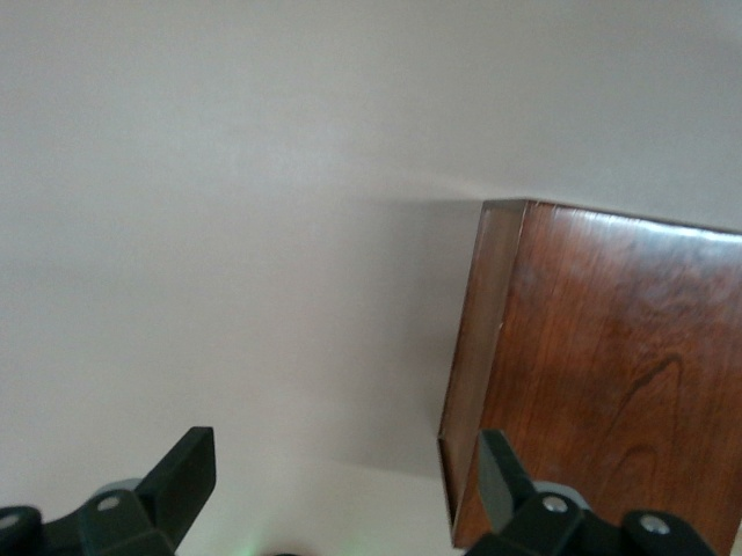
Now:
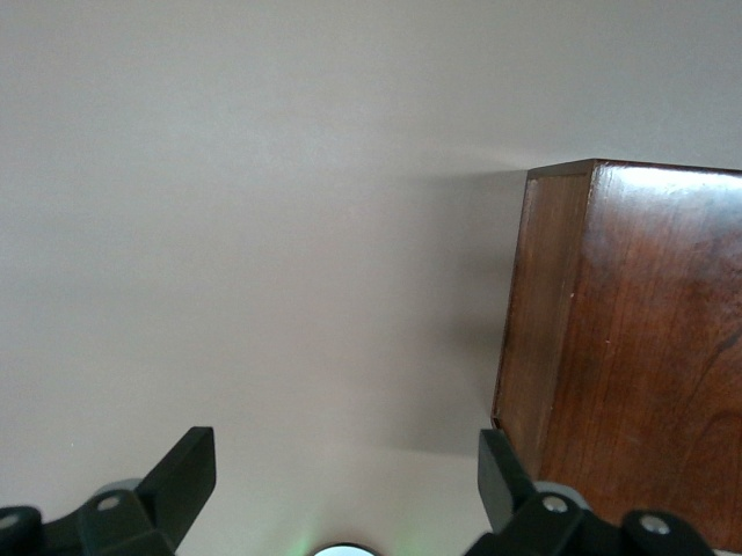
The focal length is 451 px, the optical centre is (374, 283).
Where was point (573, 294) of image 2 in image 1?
[501, 326]
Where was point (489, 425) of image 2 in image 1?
[435, 444]
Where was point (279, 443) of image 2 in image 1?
[230, 449]
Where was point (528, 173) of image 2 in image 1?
[483, 203]
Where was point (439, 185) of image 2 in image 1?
[399, 209]
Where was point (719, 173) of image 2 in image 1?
[640, 221]
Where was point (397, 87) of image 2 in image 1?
[363, 113]
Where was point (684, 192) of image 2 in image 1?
[608, 236]
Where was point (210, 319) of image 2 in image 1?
[169, 323]
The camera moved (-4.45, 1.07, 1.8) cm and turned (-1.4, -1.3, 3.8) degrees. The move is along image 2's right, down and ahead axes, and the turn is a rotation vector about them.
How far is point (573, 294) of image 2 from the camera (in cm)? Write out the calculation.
Same point in image 1: (501, 326)
Lens distortion: small
With the camera's turn undone = (501, 326) rotated by (1.4, 1.3, -3.8) degrees = (514, 306)
Disparity in x = 514 − 573 = -59 px
Pixels from centre = 514 − 374 = 140 px
Depth = (focal length × move right − pixels from centre × move ahead) / disparity = (451 × (-4.45) − 140 × 1.8) / (-59) = (-2006.95 − 252) / (-59) = -2258.95 / (-59) = 38.3 cm
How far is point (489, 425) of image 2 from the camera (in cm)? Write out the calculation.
Same point in image 1: (435, 444)
Lens distortion: small
With the camera's turn undone = (435, 444) rotated by (1.4, 1.3, -3.8) degrees = (455, 428)
Disparity in x = 455 − 489 = -34 px
Pixels from centre = 455 − 374 = 81 px
Depth = (focal length × move right − pixels from centre × move ahead) / disparity = (451 × (-4.45) − 81 × 1.8) / (-34) = (-2006.95 − 145.8) / (-34) = -2152.75 / (-34) = 63.3 cm
